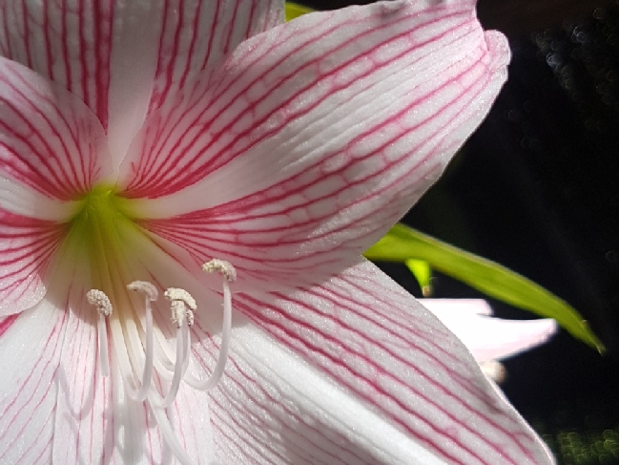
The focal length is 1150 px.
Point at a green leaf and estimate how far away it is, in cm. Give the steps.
Location: (482, 277)
Opposite edges: (385, 236), (601, 343)
Size in pixels = sqrt((601 - 385)^2 + (343 - 236)^2) = 241 px
Physical size ≈ 7.4 cm
Depth = focal length * physical size / size in pixels = 1150 * 7.4 / 241 = 35.3 cm
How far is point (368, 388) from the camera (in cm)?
26.9
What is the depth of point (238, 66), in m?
0.252
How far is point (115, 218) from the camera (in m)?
0.304
